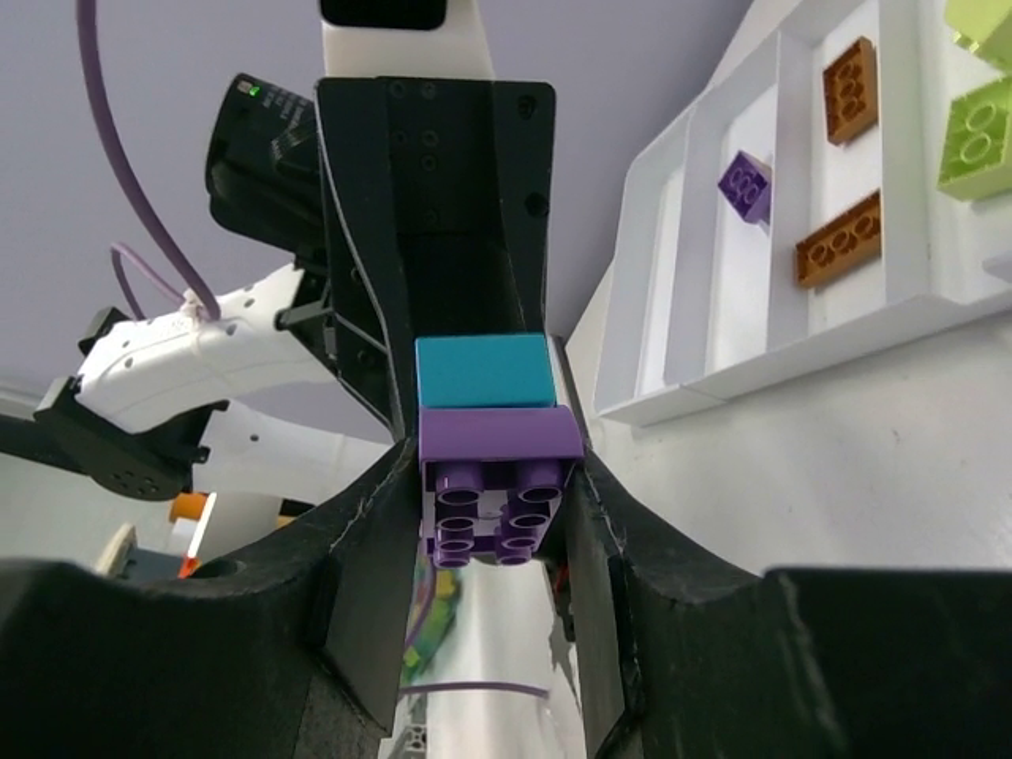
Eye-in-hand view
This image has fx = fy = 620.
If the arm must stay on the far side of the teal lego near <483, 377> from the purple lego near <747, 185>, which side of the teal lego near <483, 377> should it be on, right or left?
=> Left
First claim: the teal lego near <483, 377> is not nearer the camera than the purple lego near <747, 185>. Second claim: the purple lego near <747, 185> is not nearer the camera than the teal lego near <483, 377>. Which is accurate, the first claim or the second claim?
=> The second claim
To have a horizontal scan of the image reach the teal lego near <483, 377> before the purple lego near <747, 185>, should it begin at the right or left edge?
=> Left
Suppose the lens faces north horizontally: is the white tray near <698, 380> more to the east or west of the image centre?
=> East
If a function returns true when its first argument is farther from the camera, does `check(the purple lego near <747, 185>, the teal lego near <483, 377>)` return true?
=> Yes
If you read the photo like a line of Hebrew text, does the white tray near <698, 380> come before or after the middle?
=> Before
